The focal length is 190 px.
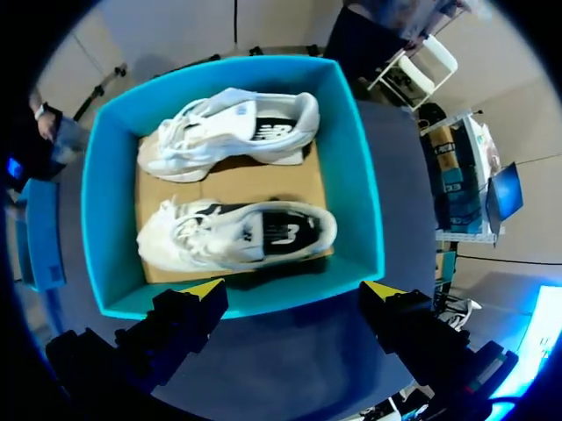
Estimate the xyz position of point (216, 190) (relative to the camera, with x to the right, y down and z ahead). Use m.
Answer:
(-0.127, -0.041, 0.284)

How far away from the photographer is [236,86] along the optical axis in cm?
21.8

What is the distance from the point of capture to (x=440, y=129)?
32.04 inches

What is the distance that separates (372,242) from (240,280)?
189mm

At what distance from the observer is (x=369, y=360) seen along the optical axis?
33.9 cm

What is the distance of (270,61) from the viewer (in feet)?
0.588

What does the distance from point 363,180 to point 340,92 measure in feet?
0.410

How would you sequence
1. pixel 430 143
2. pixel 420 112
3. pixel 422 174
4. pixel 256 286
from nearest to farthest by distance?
pixel 256 286, pixel 422 174, pixel 430 143, pixel 420 112

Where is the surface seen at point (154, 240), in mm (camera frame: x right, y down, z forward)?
(-187, 34, 195)

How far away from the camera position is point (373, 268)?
0.197 m

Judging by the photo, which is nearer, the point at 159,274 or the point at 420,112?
the point at 159,274

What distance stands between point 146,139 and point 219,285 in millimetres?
349

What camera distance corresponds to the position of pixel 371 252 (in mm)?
201

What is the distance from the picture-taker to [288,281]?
0.227 metres

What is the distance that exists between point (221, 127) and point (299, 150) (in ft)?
0.417

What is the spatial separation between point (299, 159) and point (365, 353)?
0.469 m

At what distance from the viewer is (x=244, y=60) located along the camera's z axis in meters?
0.168

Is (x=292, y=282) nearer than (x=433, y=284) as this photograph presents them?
Yes

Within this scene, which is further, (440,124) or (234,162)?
(440,124)

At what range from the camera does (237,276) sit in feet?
0.890

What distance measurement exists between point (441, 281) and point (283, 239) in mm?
1756

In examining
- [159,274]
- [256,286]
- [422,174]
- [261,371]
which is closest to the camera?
[256,286]

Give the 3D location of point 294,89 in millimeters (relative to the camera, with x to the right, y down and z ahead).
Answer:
(2, -206, 252)
